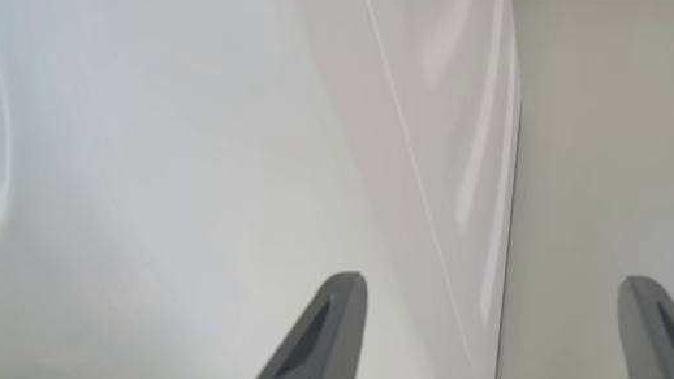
How much farther than the point at (146, 331) is the point at (622, 160) from the camera?
About 0.261 m
which is nearer, the point at (294, 143) or the point at (165, 357)
The point at (294, 143)
How far is the point at (341, 210) beyond the point at (148, 25) as seen from the camera?
About 0.034 m
The point at (258, 9) is how far from the camera?
About 0.154 m
what's the real distance the point at (341, 210) to the point at (258, 9)
About 0.069 m
I'd like to know the distance between the point at (148, 25) and the point at (165, 357).
About 0.183 m
